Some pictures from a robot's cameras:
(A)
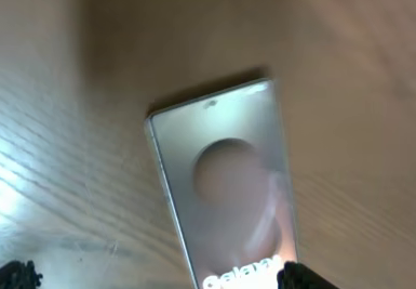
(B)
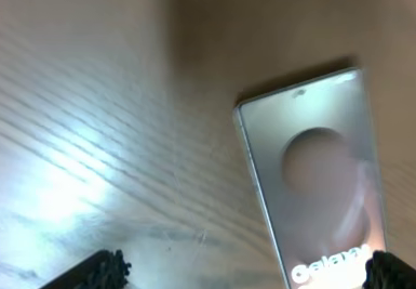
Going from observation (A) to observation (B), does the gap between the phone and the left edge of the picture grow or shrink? grow
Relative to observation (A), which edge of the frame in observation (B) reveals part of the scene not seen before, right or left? left
